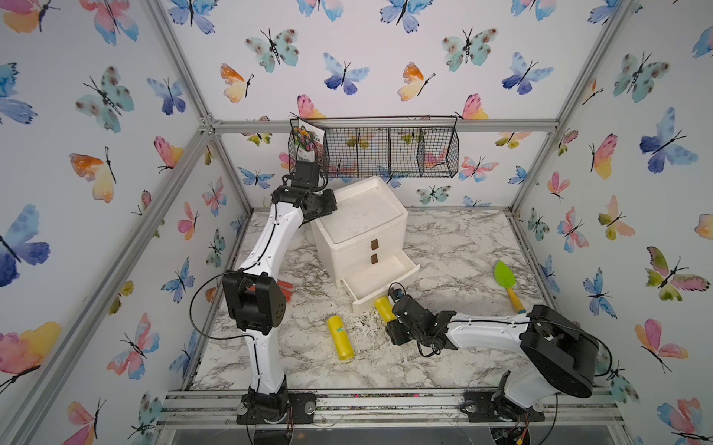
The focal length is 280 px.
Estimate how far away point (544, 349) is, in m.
0.445
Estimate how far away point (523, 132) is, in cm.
99.7
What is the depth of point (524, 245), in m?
1.148
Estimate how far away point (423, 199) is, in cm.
124.8
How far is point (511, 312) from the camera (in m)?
0.933
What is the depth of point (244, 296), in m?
0.546
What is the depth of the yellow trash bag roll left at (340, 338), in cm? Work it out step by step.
True size ≈ 13.7 cm
Endpoints: (333, 316), (348, 359)
Apparent size = √((348 - 333)² + (359 - 316)²) = 46 px
Depth = focal length × true size / apparent size = 280 × 13.7 / 46 = 83.4 cm
